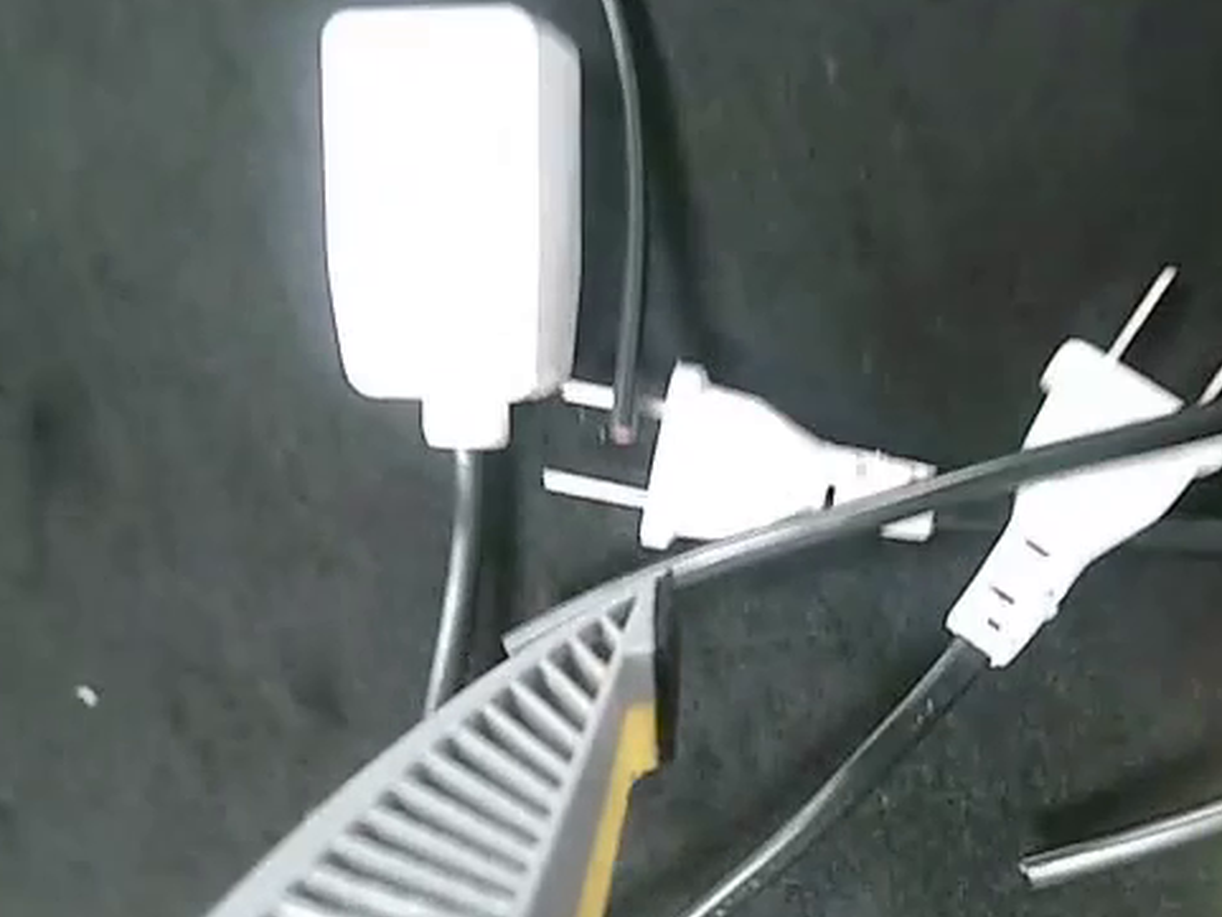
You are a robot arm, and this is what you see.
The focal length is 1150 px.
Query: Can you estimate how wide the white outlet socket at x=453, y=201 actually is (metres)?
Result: The real width of the white outlet socket at x=453, y=201 is roughly 0.033 m.
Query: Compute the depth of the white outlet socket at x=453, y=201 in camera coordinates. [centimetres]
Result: Seen from the camera, the white outlet socket at x=453, y=201 lies at a depth of 14.8 cm.
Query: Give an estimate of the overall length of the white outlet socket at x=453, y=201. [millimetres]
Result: A ruler laid along the white outlet socket at x=453, y=201 would read about 57 mm.
